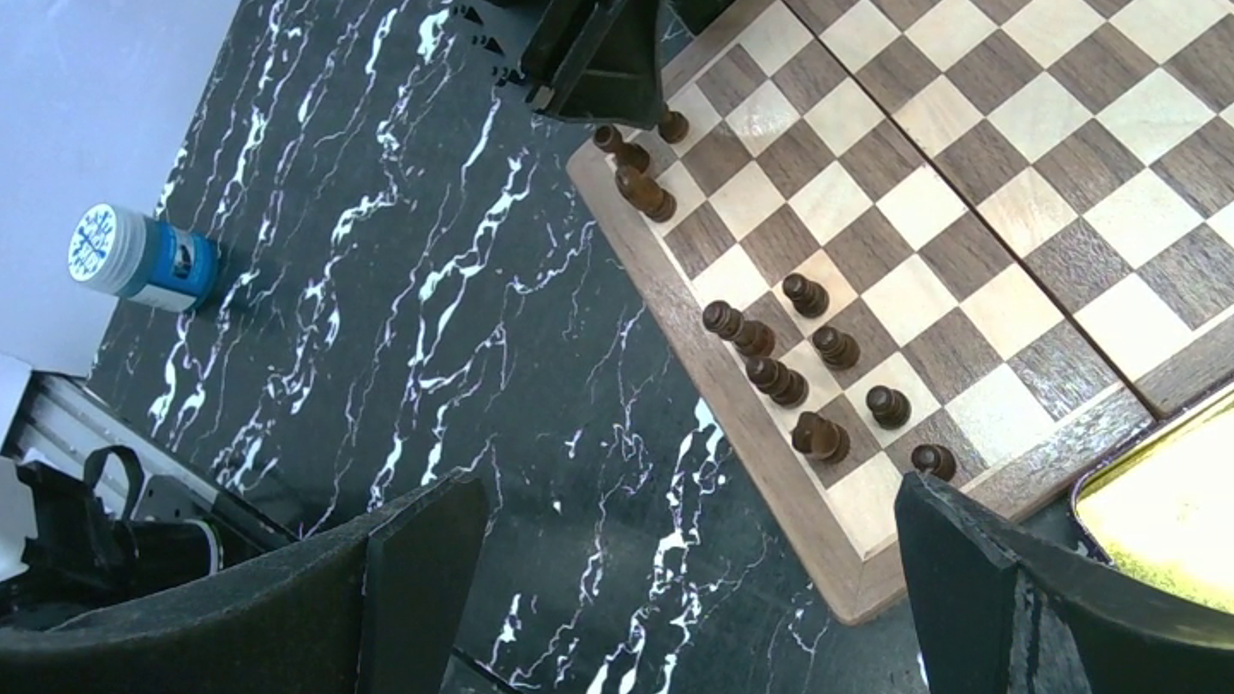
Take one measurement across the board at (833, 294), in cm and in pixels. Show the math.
Physical span ≈ 14.2 cm
Edge pixels: (703, 394), (962, 197)
Apparent span = √((962 − 703)² + (394 − 197)²) = 325 px
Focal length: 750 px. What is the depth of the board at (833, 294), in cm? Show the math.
Distance from the camera = focal length × physical span / apparent span = 750 × 14.2 / 325 = 32.8 cm
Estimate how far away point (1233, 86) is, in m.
0.278
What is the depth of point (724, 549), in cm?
35.6
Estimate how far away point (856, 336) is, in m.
0.322
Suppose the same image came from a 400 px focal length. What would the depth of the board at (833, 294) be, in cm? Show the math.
Distance from the camera = focal length × physical span / apparent span = 400 × 14.2 / 325 = 17.5 cm
